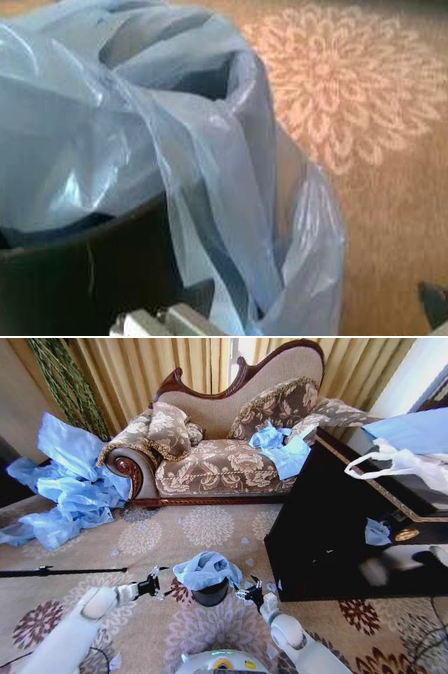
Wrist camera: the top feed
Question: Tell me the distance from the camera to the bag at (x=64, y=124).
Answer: 24.4 cm

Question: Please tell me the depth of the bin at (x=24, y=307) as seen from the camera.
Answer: 22.8 cm

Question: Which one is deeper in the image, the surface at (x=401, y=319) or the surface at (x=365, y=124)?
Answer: The surface at (x=365, y=124)

